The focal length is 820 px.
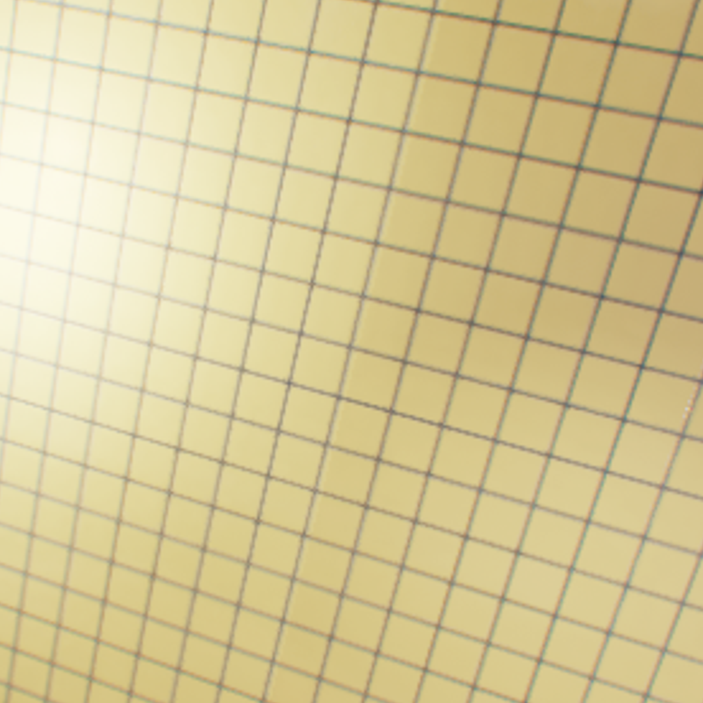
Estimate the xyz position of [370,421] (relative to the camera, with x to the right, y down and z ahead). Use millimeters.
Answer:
(68, 325, 3662)

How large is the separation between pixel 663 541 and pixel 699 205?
1.37 m

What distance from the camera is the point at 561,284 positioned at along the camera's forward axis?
345cm

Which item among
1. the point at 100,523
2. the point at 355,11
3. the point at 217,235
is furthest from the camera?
the point at 100,523

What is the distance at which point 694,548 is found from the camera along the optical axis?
351 centimetres

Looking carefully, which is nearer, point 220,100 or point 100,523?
point 220,100

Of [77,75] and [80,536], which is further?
[80,536]

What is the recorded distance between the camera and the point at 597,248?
3.41 metres

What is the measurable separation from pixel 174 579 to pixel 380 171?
219 cm

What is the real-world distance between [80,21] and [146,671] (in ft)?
10.4

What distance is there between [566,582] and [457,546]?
0.49m

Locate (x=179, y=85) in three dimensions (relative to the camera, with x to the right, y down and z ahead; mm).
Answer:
(-771, -1154, 3596)

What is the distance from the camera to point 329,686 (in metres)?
3.89

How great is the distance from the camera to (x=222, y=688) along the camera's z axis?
13.1 ft

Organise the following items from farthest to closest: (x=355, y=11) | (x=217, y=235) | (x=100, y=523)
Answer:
(x=100, y=523) → (x=217, y=235) → (x=355, y=11)

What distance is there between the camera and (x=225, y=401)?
12.4 ft

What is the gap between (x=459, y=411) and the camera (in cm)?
359

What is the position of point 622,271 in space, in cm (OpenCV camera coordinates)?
(106, -30, 340)

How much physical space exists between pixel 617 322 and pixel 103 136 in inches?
93.6

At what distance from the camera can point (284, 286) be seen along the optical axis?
3643 mm

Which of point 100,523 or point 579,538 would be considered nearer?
point 579,538

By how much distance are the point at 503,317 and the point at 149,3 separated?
2034 millimetres

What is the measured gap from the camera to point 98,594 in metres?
4.04
